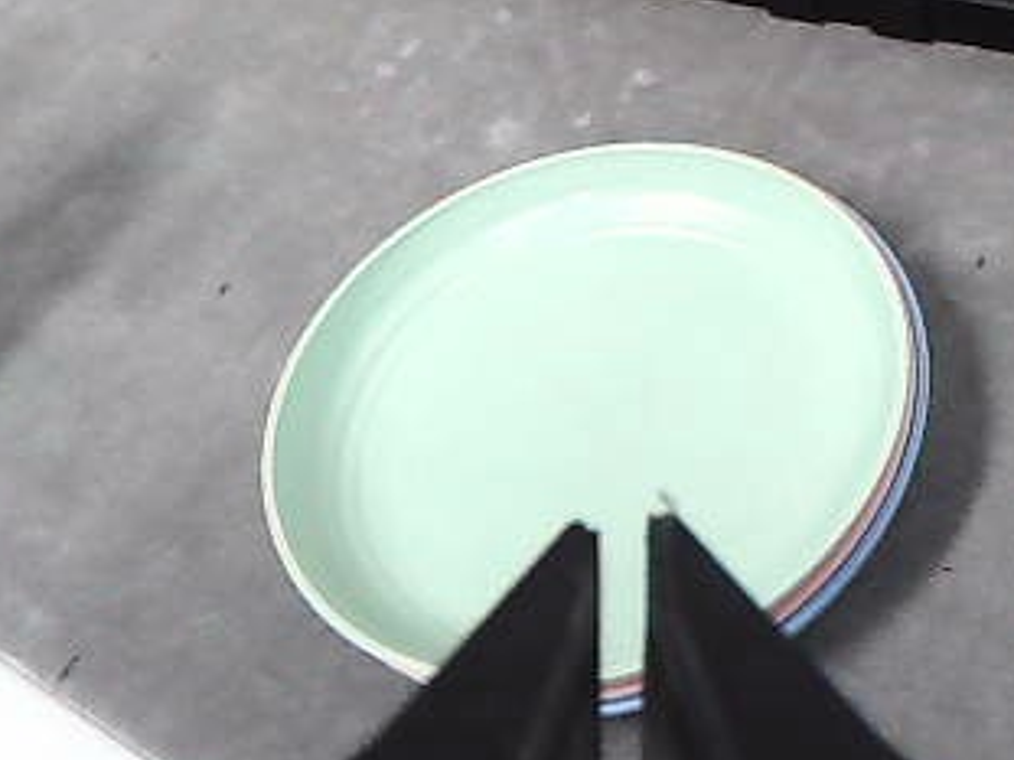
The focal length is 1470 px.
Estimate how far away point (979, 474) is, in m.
0.425
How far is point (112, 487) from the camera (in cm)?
54.1
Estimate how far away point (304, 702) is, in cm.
45.3
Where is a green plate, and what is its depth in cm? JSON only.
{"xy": [608, 334], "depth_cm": 49.4}
